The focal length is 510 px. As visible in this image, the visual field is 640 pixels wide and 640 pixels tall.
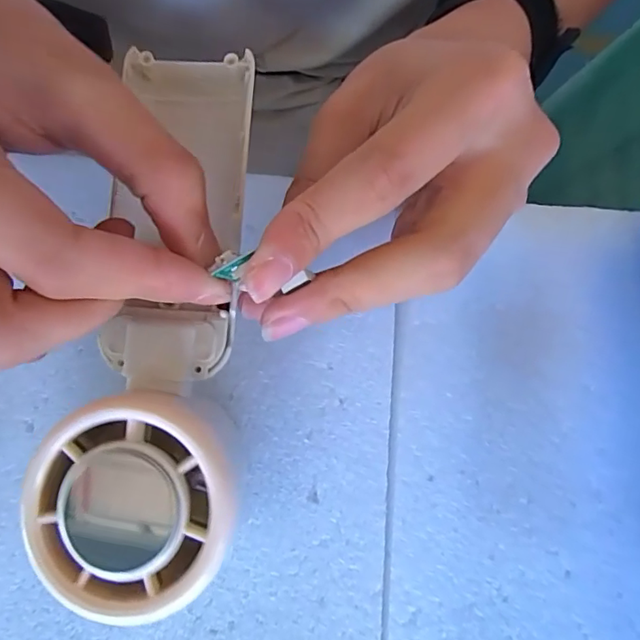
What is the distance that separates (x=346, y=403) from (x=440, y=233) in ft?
0.25

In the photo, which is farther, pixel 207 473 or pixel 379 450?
pixel 379 450

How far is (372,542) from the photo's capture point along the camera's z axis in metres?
0.19

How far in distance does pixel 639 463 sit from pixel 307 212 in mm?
162

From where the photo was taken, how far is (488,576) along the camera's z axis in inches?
7.61

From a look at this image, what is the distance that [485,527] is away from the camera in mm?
196

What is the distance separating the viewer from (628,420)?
21.4cm

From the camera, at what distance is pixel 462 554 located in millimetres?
193

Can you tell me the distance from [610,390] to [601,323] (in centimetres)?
2.6

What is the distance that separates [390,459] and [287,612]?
0.06 m

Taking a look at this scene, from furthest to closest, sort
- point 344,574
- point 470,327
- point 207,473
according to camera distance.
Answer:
point 470,327
point 344,574
point 207,473

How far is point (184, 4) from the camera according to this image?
24.6 cm

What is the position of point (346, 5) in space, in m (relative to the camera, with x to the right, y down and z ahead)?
(0.011, -0.166, 0.267)

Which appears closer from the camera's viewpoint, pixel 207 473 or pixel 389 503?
pixel 207 473

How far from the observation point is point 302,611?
0.18m

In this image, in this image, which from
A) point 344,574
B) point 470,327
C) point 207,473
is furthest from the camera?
point 470,327

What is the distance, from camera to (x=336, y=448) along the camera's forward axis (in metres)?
0.19

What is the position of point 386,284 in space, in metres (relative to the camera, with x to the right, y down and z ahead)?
(0.016, -0.010, 0.141)

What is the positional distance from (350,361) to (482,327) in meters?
0.05

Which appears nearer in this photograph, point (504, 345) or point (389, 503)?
point (389, 503)

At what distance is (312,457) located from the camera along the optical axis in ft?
0.61

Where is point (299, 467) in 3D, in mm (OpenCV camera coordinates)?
(-9, 52, 187)

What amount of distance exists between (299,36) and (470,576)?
0.903 ft
